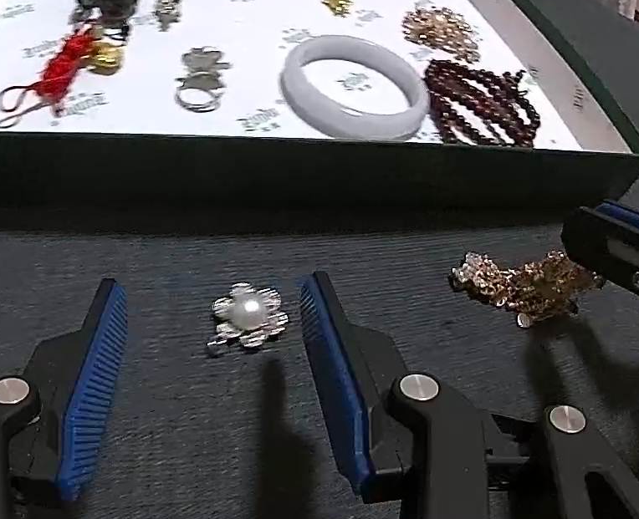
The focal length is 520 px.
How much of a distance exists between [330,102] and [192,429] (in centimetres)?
14.0

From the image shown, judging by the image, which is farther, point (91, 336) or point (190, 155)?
point (190, 155)

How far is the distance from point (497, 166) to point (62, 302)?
0.157 meters

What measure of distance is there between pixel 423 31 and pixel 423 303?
7.11 inches

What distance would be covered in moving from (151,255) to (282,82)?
10.5 centimetres

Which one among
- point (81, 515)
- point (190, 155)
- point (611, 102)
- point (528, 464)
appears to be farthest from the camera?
point (611, 102)

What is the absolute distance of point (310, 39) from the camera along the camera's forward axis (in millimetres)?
231

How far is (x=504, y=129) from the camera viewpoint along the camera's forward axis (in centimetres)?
23.4

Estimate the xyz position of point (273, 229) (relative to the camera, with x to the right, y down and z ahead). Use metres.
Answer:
(-0.016, -0.010, 0.176)

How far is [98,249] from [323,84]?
0.132 meters

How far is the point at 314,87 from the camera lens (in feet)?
0.687

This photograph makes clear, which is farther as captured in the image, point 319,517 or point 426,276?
point 426,276

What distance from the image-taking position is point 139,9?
0.232m

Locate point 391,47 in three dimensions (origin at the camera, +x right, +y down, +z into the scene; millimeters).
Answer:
(43, -114, 265)

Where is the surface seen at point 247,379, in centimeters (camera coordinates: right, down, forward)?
(-1.9, 3.5, 14.4)

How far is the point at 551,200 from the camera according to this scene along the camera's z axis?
8.47 inches

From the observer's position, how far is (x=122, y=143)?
13.5 cm

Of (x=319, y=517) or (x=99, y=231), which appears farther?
(x=99, y=231)

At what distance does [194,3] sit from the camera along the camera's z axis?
0.810ft

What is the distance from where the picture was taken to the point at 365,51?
0.799 ft

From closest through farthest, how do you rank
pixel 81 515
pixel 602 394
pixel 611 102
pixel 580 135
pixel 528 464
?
pixel 528 464
pixel 81 515
pixel 602 394
pixel 611 102
pixel 580 135

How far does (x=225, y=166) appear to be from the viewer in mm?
153

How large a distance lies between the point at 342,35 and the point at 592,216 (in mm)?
155
